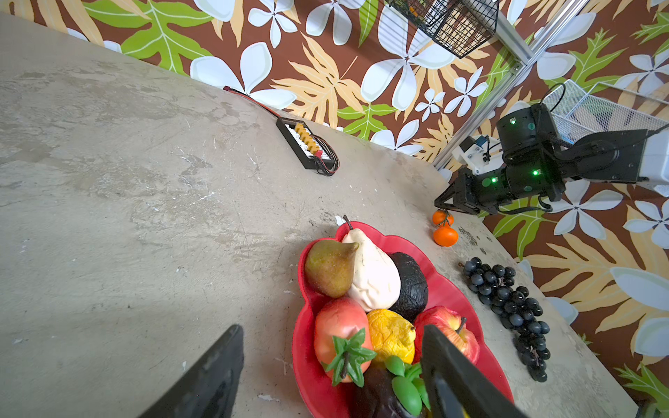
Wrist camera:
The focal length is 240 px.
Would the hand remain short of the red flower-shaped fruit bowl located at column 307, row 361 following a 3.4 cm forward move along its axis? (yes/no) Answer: yes
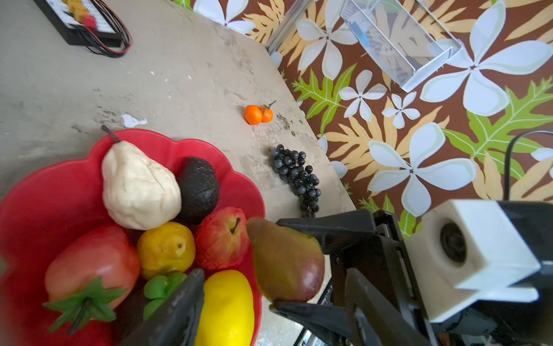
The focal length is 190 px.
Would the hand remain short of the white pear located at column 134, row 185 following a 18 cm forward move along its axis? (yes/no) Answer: no
